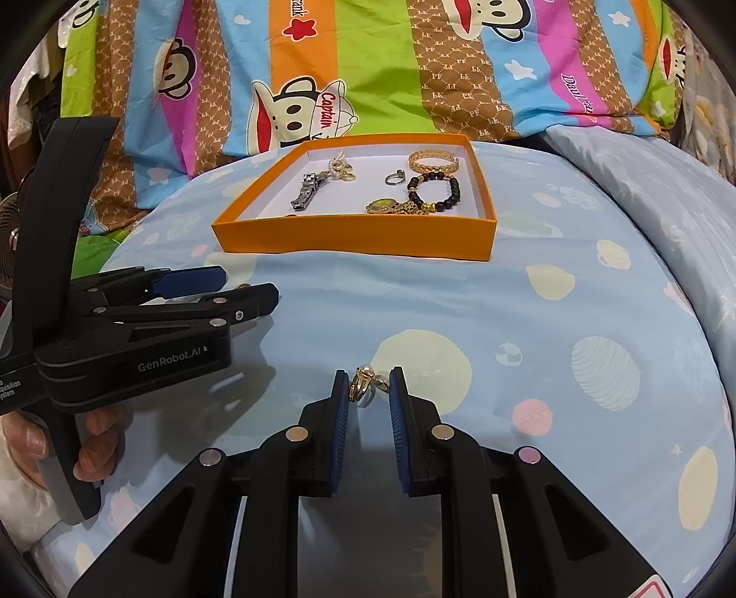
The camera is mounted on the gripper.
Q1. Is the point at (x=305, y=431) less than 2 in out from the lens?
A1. nope

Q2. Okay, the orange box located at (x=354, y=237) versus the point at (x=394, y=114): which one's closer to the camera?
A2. the orange box located at (x=354, y=237)

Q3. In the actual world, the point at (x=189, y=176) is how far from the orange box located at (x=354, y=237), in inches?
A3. 23.5 in

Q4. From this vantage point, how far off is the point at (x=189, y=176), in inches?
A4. 20.5 in

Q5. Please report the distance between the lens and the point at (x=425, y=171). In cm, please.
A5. 27.0 cm

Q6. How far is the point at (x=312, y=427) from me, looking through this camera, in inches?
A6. 3.3 in

